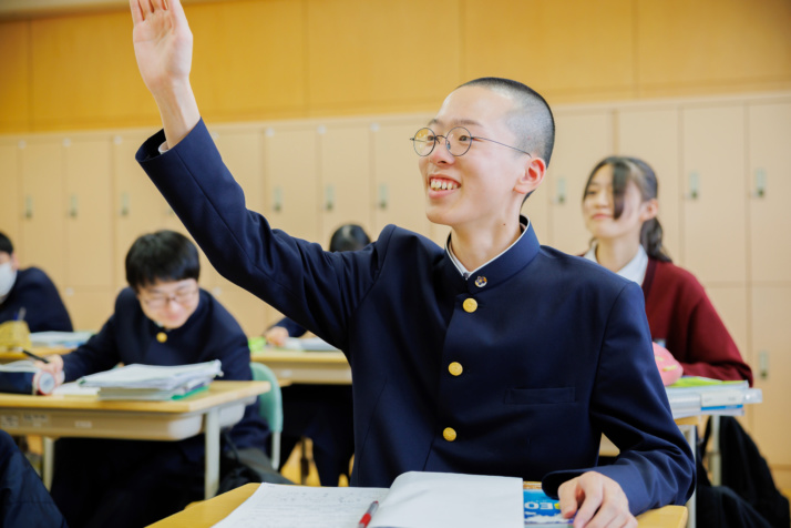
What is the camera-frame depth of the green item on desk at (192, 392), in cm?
225.2
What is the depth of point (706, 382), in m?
2.038
